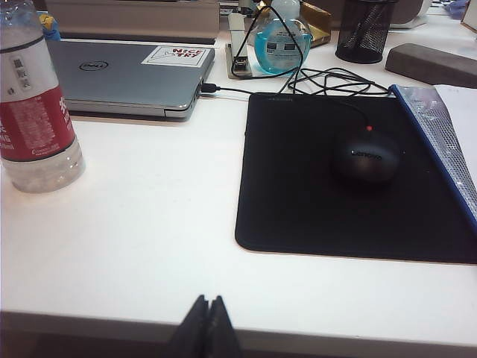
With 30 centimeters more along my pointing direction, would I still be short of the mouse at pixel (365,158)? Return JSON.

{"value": false}

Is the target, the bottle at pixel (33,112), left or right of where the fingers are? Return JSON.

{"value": "left"}

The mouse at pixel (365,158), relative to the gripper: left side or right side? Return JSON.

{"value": "right"}

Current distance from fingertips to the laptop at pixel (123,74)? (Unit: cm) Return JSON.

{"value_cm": 44.6}

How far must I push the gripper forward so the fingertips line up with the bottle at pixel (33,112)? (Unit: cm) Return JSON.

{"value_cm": 18.8}

